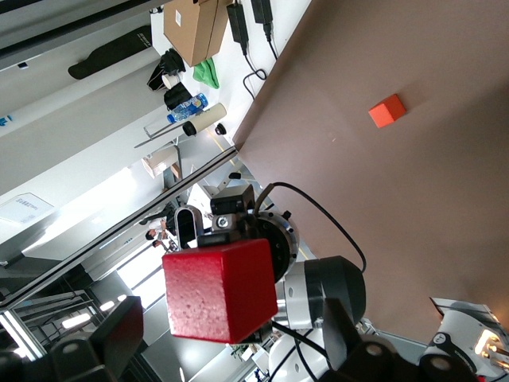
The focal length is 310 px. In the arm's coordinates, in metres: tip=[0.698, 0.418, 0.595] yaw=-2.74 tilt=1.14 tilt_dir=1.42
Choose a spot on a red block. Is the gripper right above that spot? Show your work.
Red block: at (219, 286)
Spot straight below the gripper: right of the picture
Gap right in the picture ≈ -0.014 m
Gap up in the picture ≈ -0.003 m
Picture right, in the arm's axes = (cos(yaw), sin(yaw)) = (cos(-2.74), sin(-2.74)) = (-0.920, -0.391)
Picture up, in the arm's axes = (-sin(yaw), cos(yaw)) = (0.391, -0.920)
Move = gap right * picture right + gap up * picture up = -0.014 * (-0.920, -0.391) + (-0.003) * (0.391, -0.920) = (0.012, 0.008) m
Goal = tip + move = (0.698, 0.418) + (0.012, 0.008) = (0.710, 0.426) m
Length of the move = sqrt(0.012^2 + 0.008^2) = 0.014 m
Lined up (within 0.02 m)? 0.014 < 0.02, so yes
